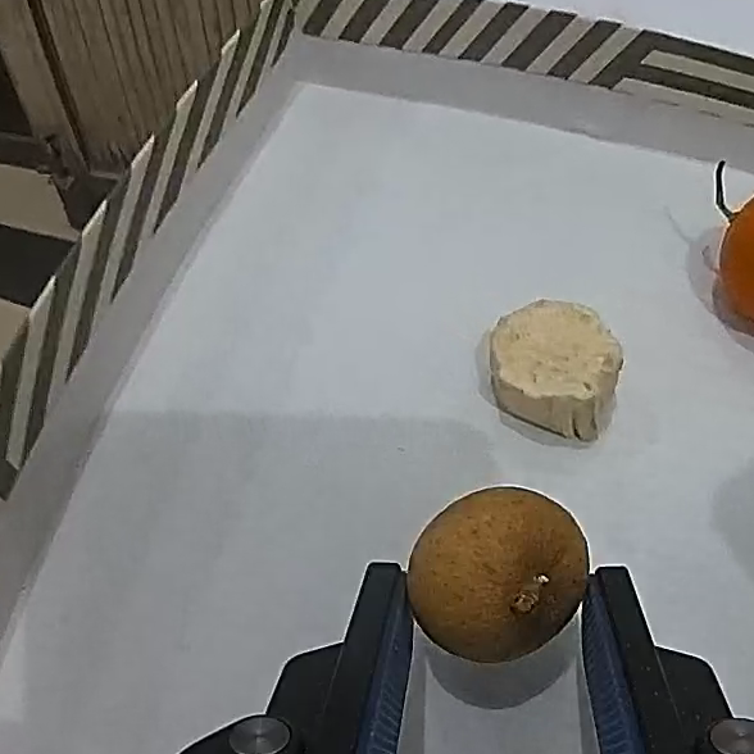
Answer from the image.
Would the pale chunk mostly fit inside a crop of the image's left half?
(A) yes
(B) no
Answer: B
If you read the image row by row starting at the top edge, which of the pale chunk or the brown round fruit at (499, 569) comes up first?
(A) the pale chunk
(B) the brown round fruit
Answer: A
Which side border of the image, left or right, has more space between it and the brown round fruit at (499, 569)?
(A) right
(B) left
Answer: B
